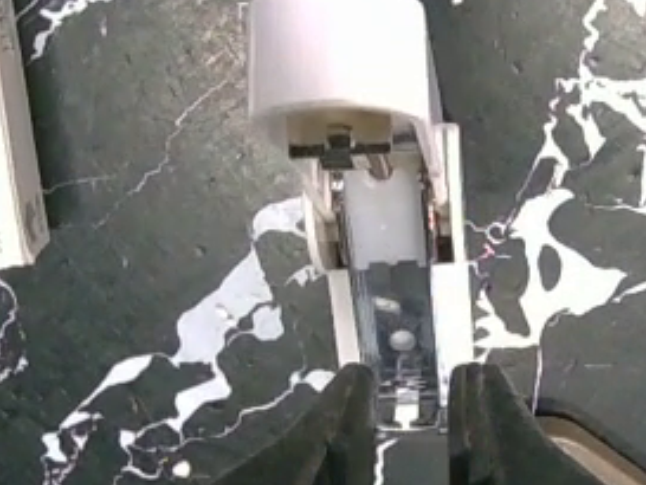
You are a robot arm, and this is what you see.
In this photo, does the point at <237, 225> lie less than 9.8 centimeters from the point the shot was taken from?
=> no
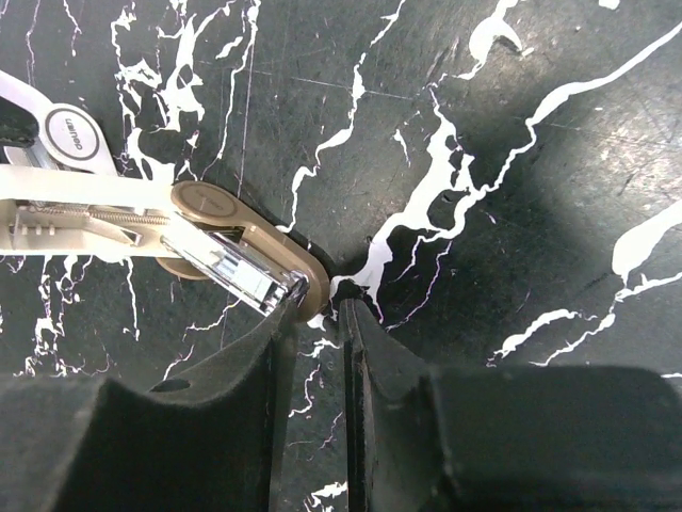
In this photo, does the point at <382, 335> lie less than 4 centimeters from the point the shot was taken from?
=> no
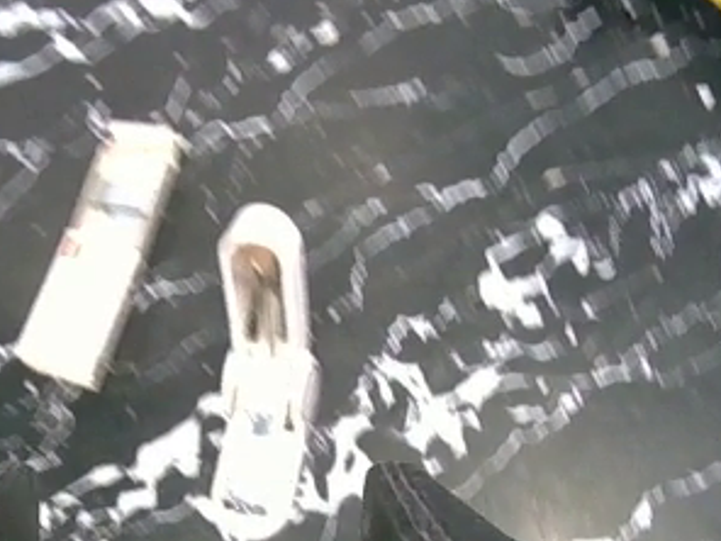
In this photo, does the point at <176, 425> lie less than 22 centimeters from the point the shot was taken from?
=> no
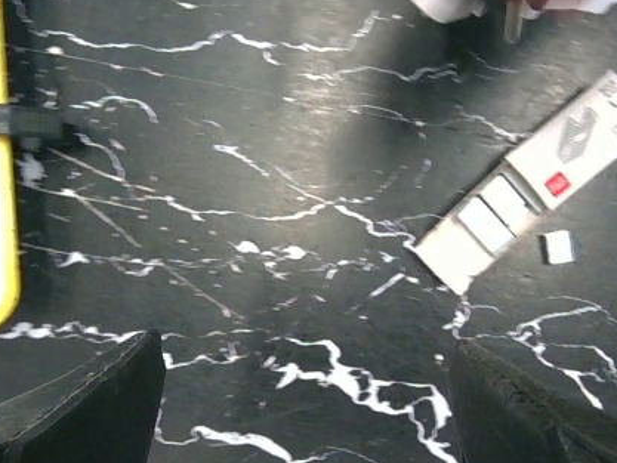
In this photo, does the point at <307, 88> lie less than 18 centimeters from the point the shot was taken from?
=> no
